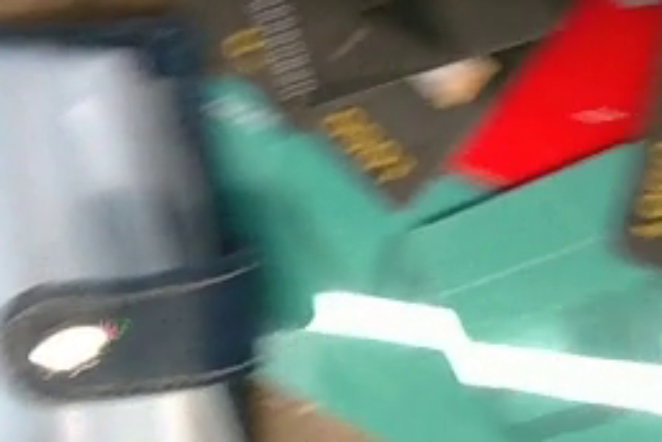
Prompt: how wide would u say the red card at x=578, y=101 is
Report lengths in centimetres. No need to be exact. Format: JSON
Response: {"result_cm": 2}

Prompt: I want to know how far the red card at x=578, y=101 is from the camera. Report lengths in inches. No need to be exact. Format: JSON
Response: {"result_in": 6}

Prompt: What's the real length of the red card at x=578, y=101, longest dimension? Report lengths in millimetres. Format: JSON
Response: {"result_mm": 36}

